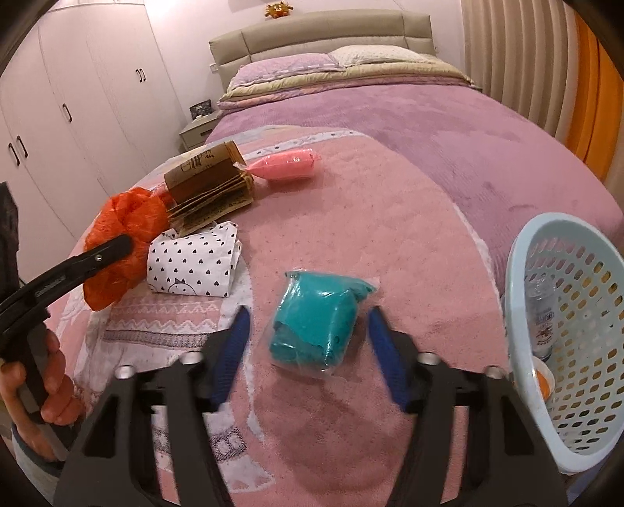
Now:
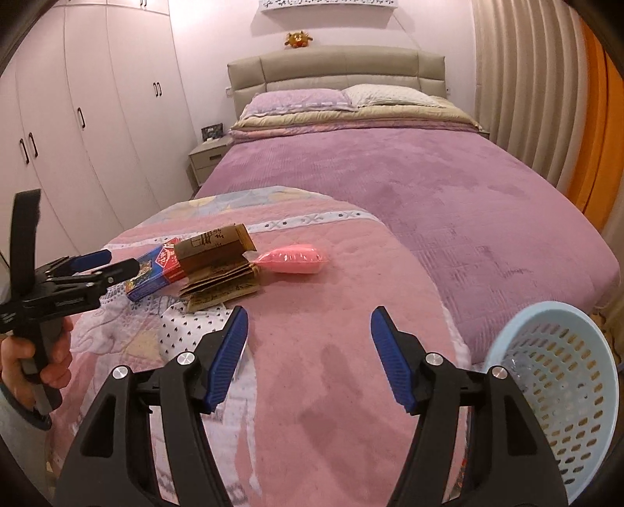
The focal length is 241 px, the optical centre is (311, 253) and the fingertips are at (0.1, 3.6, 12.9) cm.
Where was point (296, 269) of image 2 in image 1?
[290, 171]
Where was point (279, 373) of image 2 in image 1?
[278, 280]
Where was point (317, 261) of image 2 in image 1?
[311, 159]
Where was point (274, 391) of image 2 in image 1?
[273, 301]
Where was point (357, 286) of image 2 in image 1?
[357, 187]
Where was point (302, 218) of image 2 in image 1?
[294, 141]
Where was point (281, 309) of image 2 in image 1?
[277, 217]
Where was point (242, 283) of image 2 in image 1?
[235, 200]
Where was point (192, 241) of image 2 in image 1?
[182, 167]
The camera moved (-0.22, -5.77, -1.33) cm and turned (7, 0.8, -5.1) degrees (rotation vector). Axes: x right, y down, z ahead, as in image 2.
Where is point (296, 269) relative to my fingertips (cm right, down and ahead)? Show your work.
Same point in image 1: (290, 171)
Lens distortion: small
Corrected for the turn = (290, 171) rotated by (-7, -0.8, 5.1) degrees = (293, 201)
Parallax in y = 201 − 269 = -68 px
Pixels from centre = 201 − 253 = -52 px
Depth = (focal length × move down − pixels from centre × move ahead) / parallax = (241 × (-5.77) − (-52) × (-1.33)) / (-68) = (-1390.57 − 69.16) / (-68) = -1459.73 / (-68) = 21.5 cm
Right of the camera = (x − centre x) × depth / focal length = (296 − 311) × 21.5 / 241 = -1.3 cm
Down from the camera = (y − centre y) × depth / focal length = (269 − 253) × 21.5 / 241 = 1.4 cm
Offset = (right, down, depth) − fingertips = (-1.3, 1.4, 21.5) − (0.1, 3.6, 12.9) = (-1.4, -2.2, 8.6) cm
Between the fingers? no
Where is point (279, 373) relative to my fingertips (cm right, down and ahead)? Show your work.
Same point in image 1: (278, 280)
Lens distortion: too large to triangulate
Depth ≈ 16.7 cm
Right of the camera ≈ -2.4 cm
Down from the camera ≈ 9.2 cm
Offset = (right, down, depth) − fingertips = (-2.4, 9.2, 16.7) − (0.1, 3.6, 12.9) = (-2.5, 5.6, 3.8) cm
Between the fingers? no
